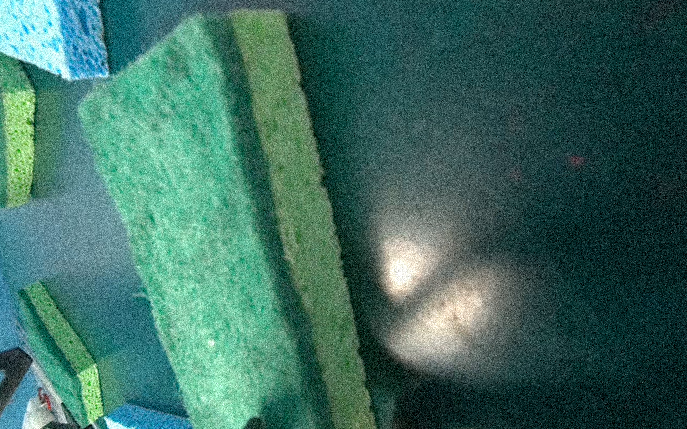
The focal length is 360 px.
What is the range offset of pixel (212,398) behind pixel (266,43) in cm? 3.1 centimeters farther.
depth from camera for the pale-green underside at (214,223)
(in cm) The depth is 7.7 centimeters.
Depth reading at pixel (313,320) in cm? It's about 7.5 centimeters away.
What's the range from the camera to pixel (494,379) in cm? It's 7.5 centimeters away.
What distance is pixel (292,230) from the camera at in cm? Depth: 7.2 centimeters.
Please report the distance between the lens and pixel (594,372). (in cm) It's roughly 6.4 centimeters from the lens.
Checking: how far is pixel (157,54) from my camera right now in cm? It's 7.1 centimeters away.
